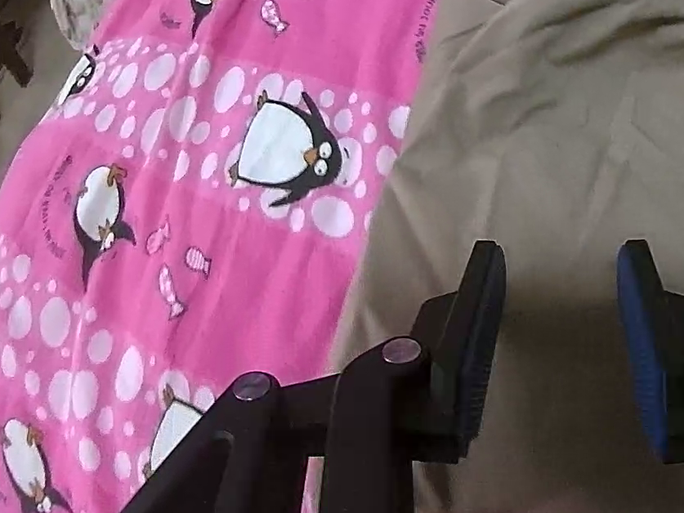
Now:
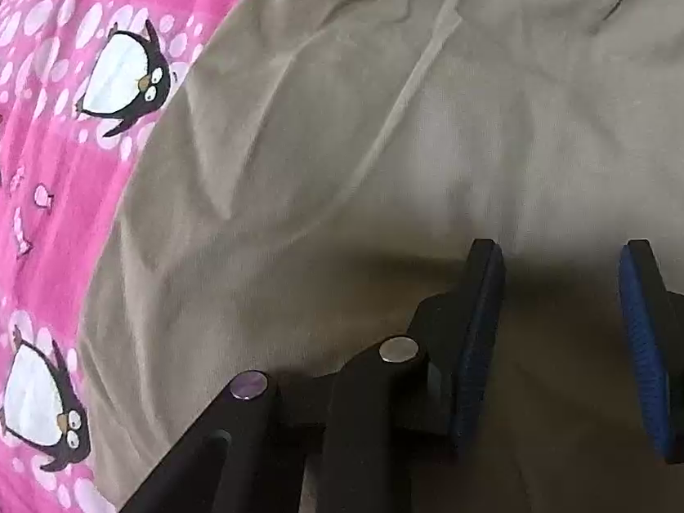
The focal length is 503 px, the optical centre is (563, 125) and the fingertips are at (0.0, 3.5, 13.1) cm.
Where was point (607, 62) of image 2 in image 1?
out of view
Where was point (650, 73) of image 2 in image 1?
out of view
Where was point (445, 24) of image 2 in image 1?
[622, 129]
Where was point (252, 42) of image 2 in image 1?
[449, 145]
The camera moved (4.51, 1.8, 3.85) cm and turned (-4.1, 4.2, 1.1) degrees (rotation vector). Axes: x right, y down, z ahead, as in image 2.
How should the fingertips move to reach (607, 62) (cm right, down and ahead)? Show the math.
In image 1: out of view, so can't triangulate
Estimated depth ≈ 14.9 cm
Right of the camera = (x - centre x) · depth / focal length = (607 - 563) · 14.9 / 503 = 1.3 cm
Down from the camera = (y - centre y) · depth / focal length = (62 - 125) · 14.9 / 503 = -1.9 cm
From the fingertips = (right, down, depth) - fingertips = (1.3, -1.9, 14.9) - (0.0, 3.5, 13.1) = (1.3, -5.4, 1.8) cm
Would the fingertips close on that exact spot? no
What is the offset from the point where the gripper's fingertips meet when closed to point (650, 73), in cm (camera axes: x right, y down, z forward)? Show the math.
In image 1: out of view, so can't triangulate
Estimated depth ≈ 14.8 cm
Right of the camera = (x - centre x) · depth / focal length = (650 - 563) · 14.8 / 503 = 2.6 cm
Down from the camera = (y - centre y) · depth / focal length = (73 - 125) · 14.8 / 503 = -1.5 cm
From the fingertips = (right, down, depth) - fingertips = (2.6, -1.5, 14.8) - (0.0, 3.5, 13.1) = (2.6, -5.0, 1.7) cm
Would the fingertips close on that exact spot? no
